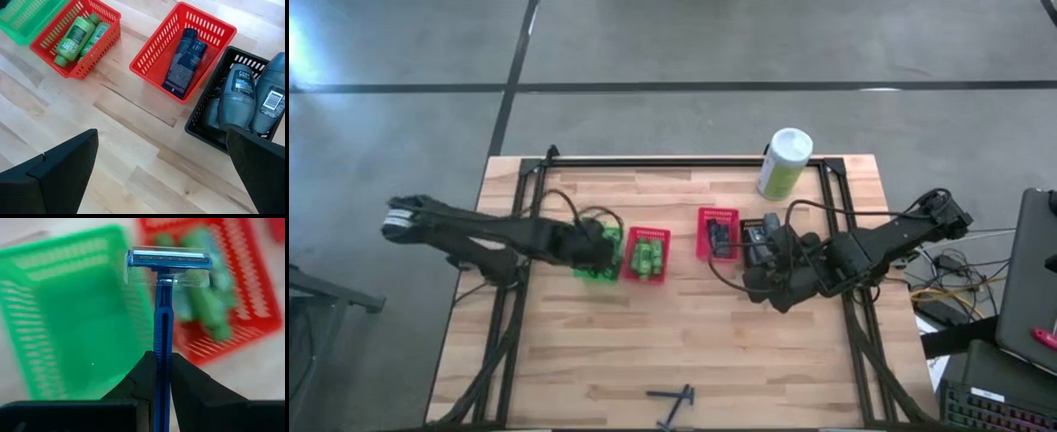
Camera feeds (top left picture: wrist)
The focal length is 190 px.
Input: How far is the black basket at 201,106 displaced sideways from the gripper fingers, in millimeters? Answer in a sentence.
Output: Compared with the fingertips, the black basket at 201,106 sits off to the side by 74 mm right.
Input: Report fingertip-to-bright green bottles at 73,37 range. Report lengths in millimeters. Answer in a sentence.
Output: The bright green bottles at 73,37 lie roughly 329 mm from the fingertips.
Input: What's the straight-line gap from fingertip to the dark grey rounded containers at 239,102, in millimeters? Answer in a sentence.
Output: Measured at the fingertips, my distance to the dark grey rounded containers at 239,102 is 171 mm.
